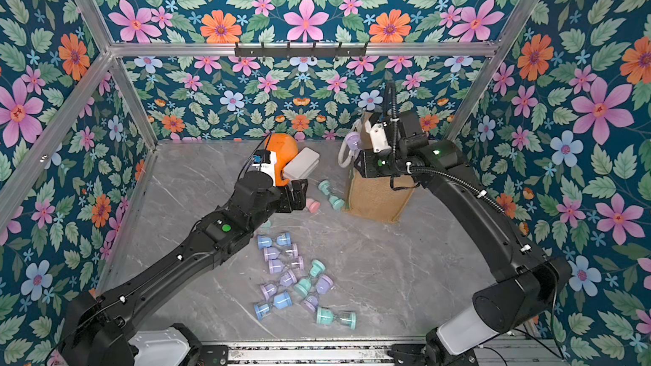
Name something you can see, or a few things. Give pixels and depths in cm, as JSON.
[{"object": "purple hourglass", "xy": [269, 289], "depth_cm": 83.2}, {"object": "teal hourglass near bag", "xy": [324, 185], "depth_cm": 105.0}, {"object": "teal hourglass", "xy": [317, 267], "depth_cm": 88.3}]
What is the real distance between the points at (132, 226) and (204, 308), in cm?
37.7
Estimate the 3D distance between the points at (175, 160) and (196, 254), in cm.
75.4
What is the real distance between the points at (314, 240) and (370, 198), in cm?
21.6
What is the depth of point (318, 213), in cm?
102.4
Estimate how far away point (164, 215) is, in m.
1.02
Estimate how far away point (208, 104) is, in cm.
112.5
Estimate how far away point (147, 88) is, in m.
1.07
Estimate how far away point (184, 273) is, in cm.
48.3
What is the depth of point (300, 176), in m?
1.07
